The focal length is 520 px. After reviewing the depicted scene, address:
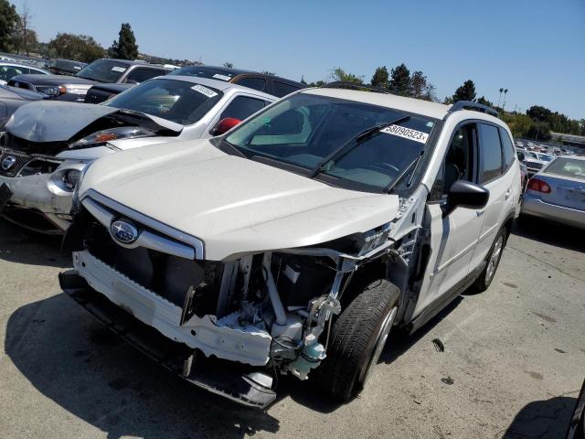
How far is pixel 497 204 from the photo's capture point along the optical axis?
5.01m

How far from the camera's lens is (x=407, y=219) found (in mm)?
3293

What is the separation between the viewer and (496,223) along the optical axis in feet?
17.3

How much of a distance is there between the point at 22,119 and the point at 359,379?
162 inches

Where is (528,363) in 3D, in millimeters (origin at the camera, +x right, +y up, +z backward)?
(2003, -1221, -4371)

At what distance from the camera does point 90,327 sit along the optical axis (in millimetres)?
3623

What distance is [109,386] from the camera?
9.93 feet

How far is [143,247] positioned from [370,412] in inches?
68.3

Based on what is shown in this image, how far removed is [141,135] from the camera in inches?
208

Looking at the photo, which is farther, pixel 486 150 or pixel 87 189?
pixel 486 150

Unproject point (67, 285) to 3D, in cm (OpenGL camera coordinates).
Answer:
(-139, -41, -319)

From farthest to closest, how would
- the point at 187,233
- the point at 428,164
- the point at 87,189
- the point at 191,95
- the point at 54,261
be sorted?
the point at 191,95
the point at 54,261
the point at 428,164
the point at 87,189
the point at 187,233

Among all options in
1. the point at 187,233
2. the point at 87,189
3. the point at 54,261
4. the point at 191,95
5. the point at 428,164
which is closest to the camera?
the point at 187,233

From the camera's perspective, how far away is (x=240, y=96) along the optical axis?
6285mm

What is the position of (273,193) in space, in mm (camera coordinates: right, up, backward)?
(-111, 155, -3066)

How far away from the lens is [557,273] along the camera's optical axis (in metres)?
7.45

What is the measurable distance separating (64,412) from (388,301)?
6.37 feet

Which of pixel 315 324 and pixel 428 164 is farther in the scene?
pixel 428 164

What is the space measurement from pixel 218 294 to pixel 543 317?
4.26 meters

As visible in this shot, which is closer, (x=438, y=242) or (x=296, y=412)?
(x=296, y=412)

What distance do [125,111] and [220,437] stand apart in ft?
12.7

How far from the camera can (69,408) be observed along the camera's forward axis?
279 cm

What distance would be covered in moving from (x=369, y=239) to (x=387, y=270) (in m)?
0.65
